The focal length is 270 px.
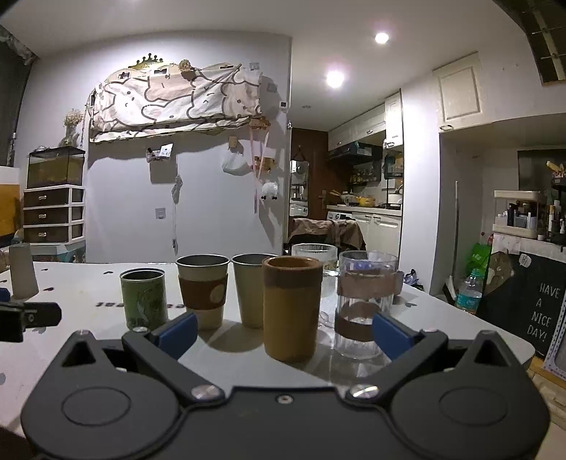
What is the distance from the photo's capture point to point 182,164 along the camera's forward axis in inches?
50.28

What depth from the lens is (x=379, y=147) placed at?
2.965 m

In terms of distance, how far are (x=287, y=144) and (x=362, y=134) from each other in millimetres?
1640

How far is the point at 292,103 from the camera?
2557mm

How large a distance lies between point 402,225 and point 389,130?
2.794ft

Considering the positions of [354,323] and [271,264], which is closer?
[354,323]

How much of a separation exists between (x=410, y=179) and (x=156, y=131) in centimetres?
174.0

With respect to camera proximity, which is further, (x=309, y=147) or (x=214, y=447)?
(x=309, y=147)

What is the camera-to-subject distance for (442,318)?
397mm

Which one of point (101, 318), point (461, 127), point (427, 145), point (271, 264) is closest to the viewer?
point (271, 264)

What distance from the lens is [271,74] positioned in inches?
51.98

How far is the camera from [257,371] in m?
0.273

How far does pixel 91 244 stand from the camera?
3.939 ft

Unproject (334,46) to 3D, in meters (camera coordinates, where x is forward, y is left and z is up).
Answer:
(1.406, -0.318, 1.182)

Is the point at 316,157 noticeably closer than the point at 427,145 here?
No

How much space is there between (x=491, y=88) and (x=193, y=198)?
69.07 inches

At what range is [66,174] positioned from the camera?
0.962 meters

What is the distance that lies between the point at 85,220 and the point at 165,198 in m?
0.497

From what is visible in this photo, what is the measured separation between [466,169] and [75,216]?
8.044 ft

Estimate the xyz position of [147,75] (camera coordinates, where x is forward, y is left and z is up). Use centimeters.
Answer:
(115.4, 73.8, 85.5)

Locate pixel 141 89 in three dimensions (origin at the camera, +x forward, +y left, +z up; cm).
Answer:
(115.2, 75.3, 76.3)

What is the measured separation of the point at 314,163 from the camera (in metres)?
3.609

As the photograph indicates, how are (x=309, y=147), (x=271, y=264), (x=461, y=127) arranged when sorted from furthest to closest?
(x=309, y=147), (x=461, y=127), (x=271, y=264)
